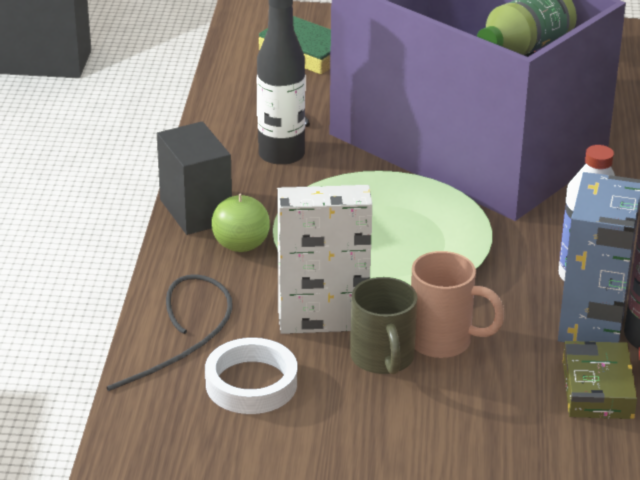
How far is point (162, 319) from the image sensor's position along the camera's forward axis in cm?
192.1

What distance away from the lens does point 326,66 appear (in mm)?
2375

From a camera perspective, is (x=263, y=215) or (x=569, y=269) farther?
(x=263, y=215)

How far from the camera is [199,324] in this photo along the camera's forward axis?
191.4 centimetres

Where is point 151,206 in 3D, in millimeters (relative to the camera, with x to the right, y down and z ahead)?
(-332, -66, 3380)

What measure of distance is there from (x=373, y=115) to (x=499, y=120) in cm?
20.5

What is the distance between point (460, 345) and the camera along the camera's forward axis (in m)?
1.868

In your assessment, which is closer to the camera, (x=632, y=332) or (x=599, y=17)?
(x=632, y=332)

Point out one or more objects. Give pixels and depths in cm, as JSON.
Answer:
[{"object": "mug", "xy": [383, 325], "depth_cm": 180.8}]

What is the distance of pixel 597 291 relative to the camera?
6.046ft

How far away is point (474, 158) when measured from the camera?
208.6 cm

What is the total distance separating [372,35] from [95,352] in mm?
1099

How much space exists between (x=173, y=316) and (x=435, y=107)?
43.0 centimetres

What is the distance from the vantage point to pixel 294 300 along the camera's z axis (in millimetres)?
1875

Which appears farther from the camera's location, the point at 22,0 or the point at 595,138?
the point at 22,0

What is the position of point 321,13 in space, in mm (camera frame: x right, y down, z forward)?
(2, -333, 2524)

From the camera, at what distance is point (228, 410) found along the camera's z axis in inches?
70.67

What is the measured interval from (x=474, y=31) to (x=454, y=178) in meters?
0.242
